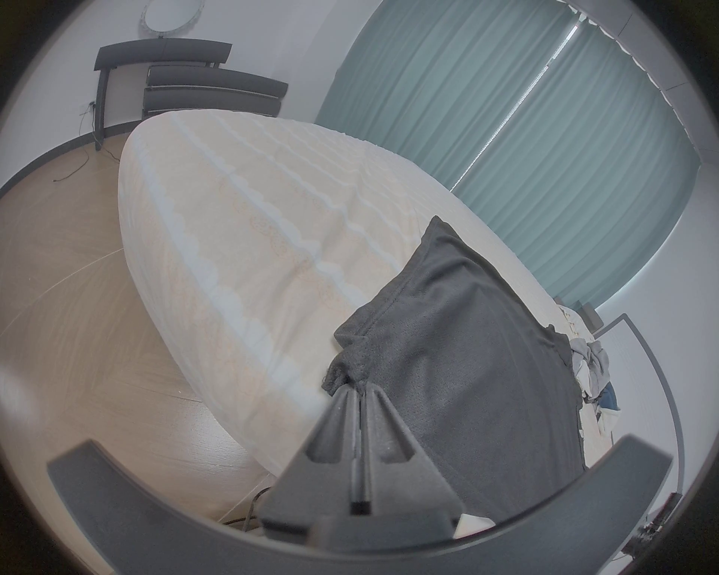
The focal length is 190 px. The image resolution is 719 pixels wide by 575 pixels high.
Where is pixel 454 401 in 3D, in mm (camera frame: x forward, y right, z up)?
(127, 74, -88)

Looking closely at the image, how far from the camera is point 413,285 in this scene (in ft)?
0.607

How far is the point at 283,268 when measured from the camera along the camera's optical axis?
13.1cm

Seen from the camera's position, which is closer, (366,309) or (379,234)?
(366,309)

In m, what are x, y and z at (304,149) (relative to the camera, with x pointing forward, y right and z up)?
(0.309, -0.101, 0.259)

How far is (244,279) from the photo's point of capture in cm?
11.4

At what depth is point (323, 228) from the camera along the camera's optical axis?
17.8 cm

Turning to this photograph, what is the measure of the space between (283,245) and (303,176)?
0.144m

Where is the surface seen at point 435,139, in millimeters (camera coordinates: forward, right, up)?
(1282, 627, 1212)

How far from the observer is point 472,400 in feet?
0.440

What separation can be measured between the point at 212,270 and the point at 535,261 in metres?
1.938

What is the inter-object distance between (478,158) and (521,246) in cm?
78.1

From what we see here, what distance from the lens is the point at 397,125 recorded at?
1383 millimetres

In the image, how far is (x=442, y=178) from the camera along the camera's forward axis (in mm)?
1388

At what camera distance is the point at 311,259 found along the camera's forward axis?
149 mm

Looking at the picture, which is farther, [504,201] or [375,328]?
[504,201]

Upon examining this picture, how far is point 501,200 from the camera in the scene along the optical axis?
1.217m

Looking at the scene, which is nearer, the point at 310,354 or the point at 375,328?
the point at 310,354

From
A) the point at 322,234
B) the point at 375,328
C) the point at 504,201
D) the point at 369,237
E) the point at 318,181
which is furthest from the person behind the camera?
the point at 504,201

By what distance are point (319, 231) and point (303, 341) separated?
0.345 feet

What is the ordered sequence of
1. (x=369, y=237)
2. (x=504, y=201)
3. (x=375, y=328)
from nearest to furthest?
1. (x=375, y=328)
2. (x=369, y=237)
3. (x=504, y=201)

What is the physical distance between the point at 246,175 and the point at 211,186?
0.046 metres

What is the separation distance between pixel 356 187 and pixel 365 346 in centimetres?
25.6
